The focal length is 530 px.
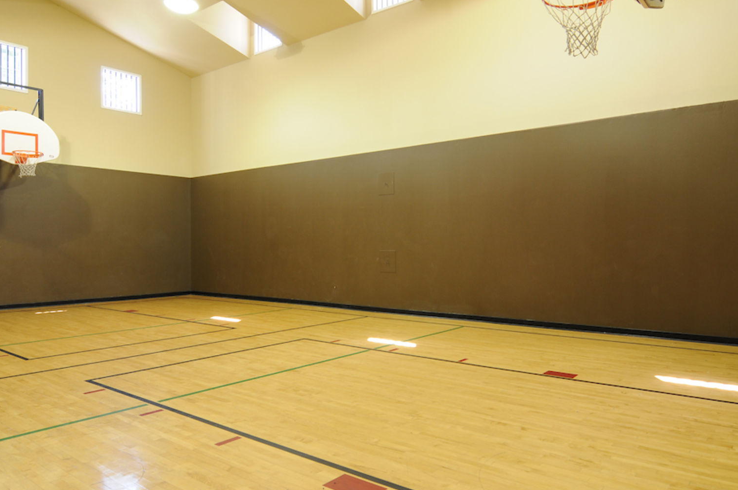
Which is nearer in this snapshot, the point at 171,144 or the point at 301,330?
the point at 301,330

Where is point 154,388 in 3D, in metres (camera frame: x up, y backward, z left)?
(-0.95, -3.56, 1.41)

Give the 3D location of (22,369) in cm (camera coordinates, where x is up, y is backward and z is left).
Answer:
(-95, -416, 265)

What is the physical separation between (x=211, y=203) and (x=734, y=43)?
823cm

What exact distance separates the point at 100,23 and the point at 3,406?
770 cm

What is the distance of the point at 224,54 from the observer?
30.4 ft

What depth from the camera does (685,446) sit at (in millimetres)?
2412

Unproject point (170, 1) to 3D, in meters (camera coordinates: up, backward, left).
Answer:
(3.26, -7.15, 2.65)

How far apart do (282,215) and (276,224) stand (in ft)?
0.69

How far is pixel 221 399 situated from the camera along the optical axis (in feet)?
10.8

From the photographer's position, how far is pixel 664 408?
297 centimetres

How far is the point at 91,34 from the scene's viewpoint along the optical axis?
8.91 metres

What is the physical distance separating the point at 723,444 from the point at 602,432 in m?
0.51

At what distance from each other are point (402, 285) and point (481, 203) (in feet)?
5.22

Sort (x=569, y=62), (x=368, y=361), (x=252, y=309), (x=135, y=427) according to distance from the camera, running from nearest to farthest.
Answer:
(x=135, y=427)
(x=368, y=361)
(x=569, y=62)
(x=252, y=309)

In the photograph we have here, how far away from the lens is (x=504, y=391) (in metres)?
3.36

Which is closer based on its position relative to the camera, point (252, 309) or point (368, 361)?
point (368, 361)

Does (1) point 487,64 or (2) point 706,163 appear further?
(1) point 487,64

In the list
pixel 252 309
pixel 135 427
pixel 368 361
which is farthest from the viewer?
pixel 252 309

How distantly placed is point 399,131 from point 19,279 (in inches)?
242

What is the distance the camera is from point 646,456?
230cm

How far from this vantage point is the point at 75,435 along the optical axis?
2674 millimetres

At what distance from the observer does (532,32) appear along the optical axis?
19.5ft
